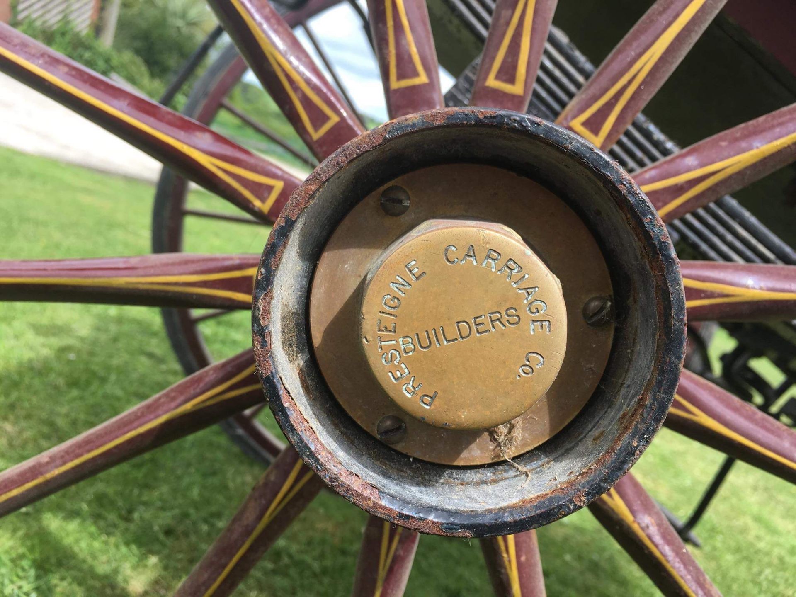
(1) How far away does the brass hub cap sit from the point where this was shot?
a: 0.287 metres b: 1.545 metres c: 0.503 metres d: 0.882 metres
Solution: a
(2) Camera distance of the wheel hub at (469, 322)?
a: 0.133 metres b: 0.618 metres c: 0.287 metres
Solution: c
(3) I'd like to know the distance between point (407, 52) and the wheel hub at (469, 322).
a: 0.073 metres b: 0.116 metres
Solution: b
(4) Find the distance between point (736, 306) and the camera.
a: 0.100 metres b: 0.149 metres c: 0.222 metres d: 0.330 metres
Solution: d
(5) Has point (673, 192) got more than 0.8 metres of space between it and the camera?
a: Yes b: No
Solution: b
